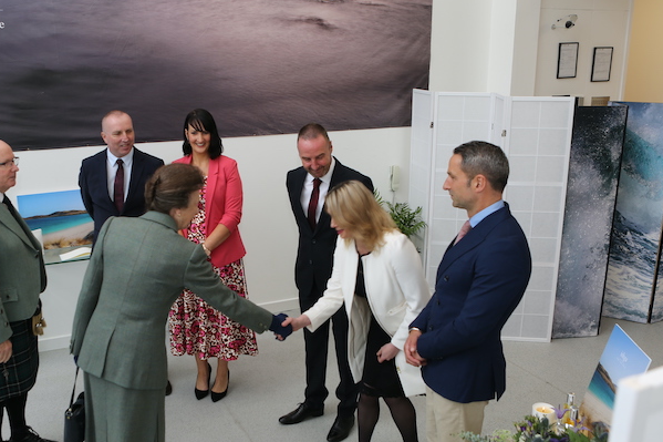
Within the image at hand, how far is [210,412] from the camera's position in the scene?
13.4 ft

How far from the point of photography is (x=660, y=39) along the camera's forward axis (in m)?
8.55

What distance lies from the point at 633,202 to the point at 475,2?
208cm

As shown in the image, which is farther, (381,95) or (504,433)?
(381,95)

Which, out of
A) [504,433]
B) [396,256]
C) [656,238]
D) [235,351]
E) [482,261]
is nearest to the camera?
[504,433]

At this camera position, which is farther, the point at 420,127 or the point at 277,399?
the point at 420,127

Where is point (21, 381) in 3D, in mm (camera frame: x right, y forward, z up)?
(-1562, 3332, -809)

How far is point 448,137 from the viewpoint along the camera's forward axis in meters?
5.32

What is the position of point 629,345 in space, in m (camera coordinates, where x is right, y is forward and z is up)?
(0.98, 2.37, -0.41)

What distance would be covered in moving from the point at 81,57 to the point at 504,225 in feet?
11.2

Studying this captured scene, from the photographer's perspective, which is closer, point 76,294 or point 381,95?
point 76,294

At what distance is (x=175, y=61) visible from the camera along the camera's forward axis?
5.03m

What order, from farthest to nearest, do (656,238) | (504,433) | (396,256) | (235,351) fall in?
(656,238)
(235,351)
(396,256)
(504,433)

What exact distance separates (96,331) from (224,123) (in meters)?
2.91

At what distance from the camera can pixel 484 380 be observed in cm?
265

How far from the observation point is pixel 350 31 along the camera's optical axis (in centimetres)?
568

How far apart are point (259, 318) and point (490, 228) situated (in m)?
1.06

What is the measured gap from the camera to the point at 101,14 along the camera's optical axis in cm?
471

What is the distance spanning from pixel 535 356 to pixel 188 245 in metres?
3.20

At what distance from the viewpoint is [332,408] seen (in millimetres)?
4185

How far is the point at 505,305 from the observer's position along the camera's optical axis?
8.23 ft

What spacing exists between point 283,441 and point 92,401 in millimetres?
1355

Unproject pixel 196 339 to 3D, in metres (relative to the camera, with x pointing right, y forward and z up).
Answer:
(-0.84, 4.22, -0.74)
